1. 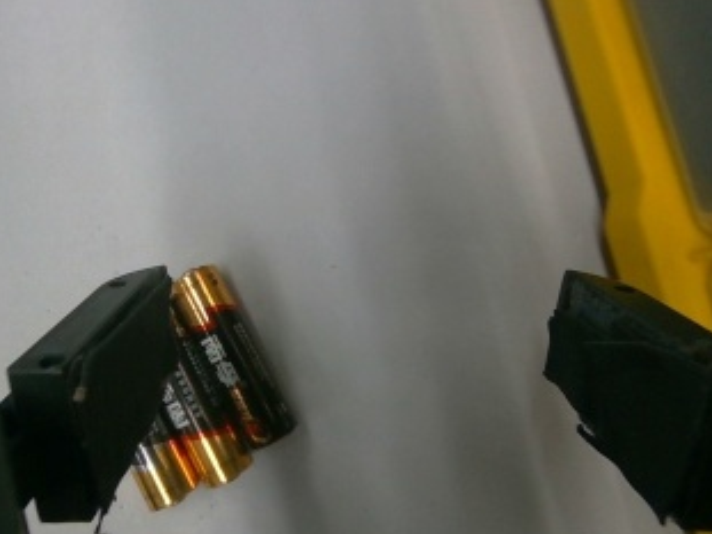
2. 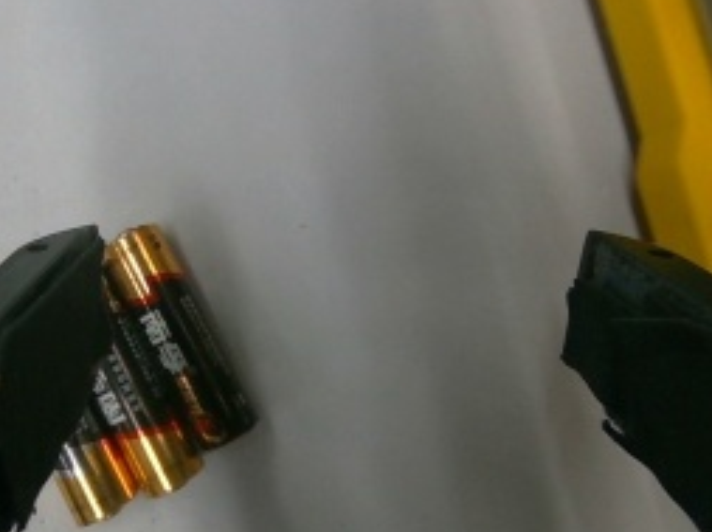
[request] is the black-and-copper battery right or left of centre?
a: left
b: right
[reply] a
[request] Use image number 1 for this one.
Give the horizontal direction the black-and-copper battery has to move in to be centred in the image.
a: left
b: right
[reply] b
